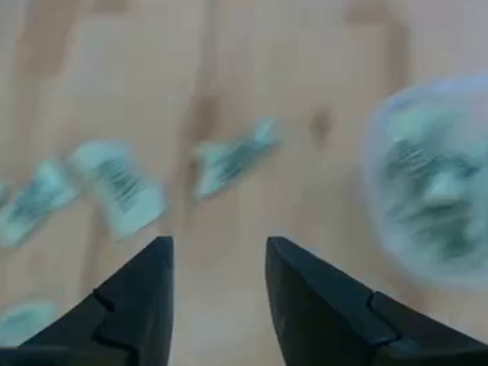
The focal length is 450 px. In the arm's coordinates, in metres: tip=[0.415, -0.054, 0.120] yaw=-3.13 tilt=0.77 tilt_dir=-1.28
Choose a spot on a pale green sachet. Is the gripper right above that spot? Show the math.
Pale green sachet: at (48, 192)
Going straight down, the gripper lands at: (270, 310)
Offset right in the picture ≈ -0.125 m
Offset up in the picture ≈ 0.069 m
Picture right, in the arm's axes = (cos(yaw), sin(yaw)) = (cos(-3.13), sin(-3.13)) = (-1.000, -0.012)
Picture up, in the arm's axes = (-sin(yaw), cos(yaw)) = (0.012, -1.000)
Move = offset right · picture right + offset up · picture up = -0.125 · (-1.000, -0.012) + 0.069 · (0.012, -1.000) = (0.126, -0.068) m
New position = tip + move = (0.415, -0.054) + (0.126, -0.068) = (0.541, -0.122) m
Length of the move = √(0.126² + (-0.068)²) = 0.143 m
Lined up (within 0.02 m)? 0.143 ≥ 0.02, so no
